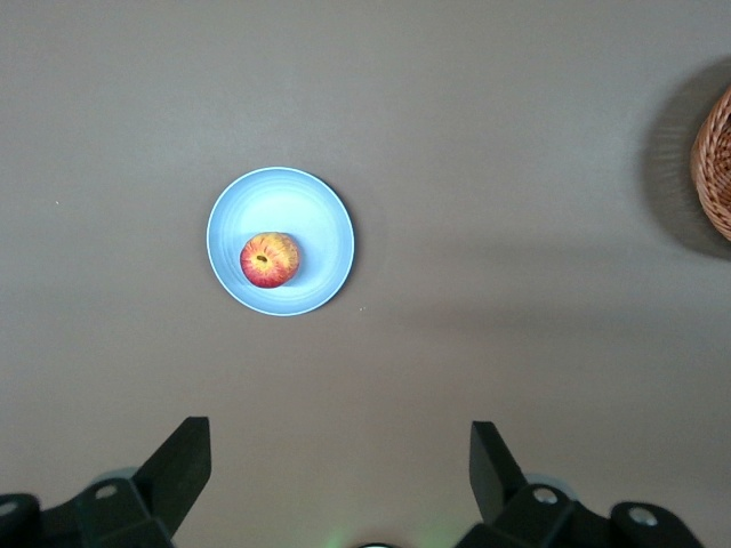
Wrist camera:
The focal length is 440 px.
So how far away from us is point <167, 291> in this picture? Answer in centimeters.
64.1 cm
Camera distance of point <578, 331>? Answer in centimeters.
61.7 cm
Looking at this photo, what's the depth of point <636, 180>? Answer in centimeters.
57.4 cm
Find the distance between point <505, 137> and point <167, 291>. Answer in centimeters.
51.6 cm
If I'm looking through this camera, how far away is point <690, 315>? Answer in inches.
23.8 in
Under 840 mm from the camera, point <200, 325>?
Yes
